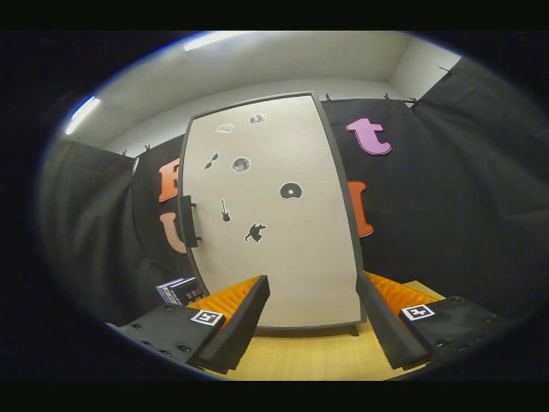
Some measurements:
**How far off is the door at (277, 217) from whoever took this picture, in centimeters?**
38.3

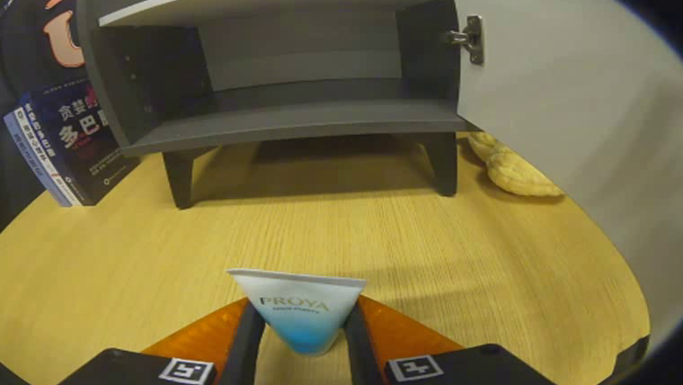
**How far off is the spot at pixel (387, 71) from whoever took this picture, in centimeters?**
33.6

